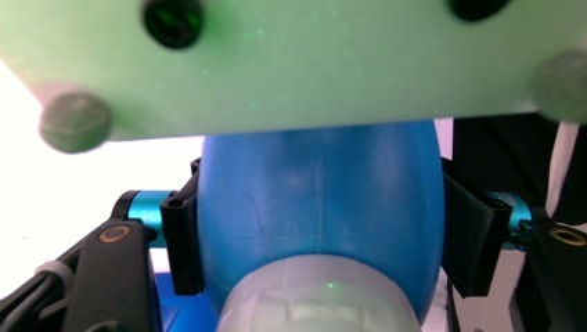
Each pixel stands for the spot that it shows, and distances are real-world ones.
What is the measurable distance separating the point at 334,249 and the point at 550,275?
4.2 cm

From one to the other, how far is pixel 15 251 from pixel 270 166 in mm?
382

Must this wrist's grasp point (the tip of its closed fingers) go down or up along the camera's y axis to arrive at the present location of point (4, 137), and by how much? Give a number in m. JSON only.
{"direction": "up", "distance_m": 0.033}

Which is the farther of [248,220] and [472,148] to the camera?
[472,148]

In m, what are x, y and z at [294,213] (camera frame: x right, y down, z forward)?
(0.000, 0.010, 0.066)

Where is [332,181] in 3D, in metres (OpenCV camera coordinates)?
(0.009, 0.004, 0.067)

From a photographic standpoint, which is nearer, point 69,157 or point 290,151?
point 290,151

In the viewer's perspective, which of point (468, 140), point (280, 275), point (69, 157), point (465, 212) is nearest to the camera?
point (280, 275)

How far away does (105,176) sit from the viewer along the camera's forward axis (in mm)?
270

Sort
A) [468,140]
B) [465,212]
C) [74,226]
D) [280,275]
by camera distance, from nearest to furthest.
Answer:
[280,275], [465,212], [74,226], [468,140]

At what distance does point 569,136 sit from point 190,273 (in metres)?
0.379

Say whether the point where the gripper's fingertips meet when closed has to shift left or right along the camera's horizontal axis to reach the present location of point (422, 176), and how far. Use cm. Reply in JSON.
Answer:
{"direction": "right", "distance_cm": 2.1}

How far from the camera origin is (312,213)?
0.066 m

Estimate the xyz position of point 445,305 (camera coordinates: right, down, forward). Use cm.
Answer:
(14.9, 13.7, 29.3)

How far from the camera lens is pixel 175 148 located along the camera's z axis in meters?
0.255

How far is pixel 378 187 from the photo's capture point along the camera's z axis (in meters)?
0.068

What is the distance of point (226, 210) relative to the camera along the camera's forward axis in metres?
0.070

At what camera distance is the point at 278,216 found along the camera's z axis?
6.7 centimetres

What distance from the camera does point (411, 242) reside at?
69 millimetres

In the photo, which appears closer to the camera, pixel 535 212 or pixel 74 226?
pixel 535 212

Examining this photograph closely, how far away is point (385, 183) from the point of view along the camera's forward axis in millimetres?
68

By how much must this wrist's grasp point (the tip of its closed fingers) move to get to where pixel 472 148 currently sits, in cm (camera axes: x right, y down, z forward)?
(19.2, -2.7, 22.3)

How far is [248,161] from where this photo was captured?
7.0 cm

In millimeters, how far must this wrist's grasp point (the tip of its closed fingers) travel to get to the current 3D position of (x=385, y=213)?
47

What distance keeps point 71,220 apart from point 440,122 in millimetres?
347

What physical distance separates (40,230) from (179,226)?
0.315 metres
